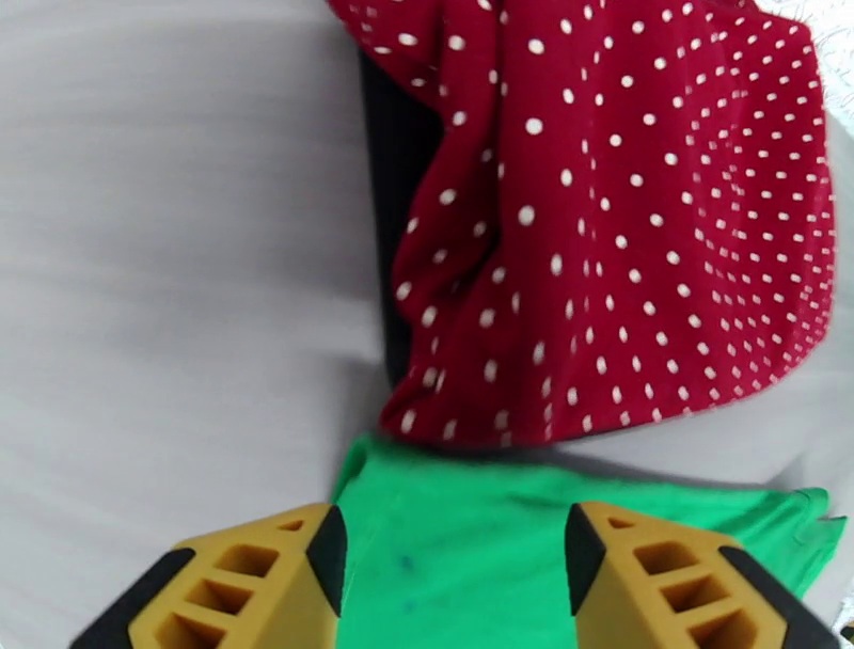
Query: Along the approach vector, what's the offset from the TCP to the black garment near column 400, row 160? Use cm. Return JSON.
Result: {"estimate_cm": 9.2}
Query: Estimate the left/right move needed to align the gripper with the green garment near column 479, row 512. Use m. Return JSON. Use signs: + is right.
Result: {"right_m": 0.012}
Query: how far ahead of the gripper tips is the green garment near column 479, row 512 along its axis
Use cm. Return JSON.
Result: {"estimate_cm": 4.7}
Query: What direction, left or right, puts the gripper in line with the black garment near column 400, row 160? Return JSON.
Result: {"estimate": "left"}
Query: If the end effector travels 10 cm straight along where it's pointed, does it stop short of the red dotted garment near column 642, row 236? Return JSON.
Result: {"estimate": false}
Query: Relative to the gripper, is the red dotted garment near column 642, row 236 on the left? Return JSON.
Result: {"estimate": false}
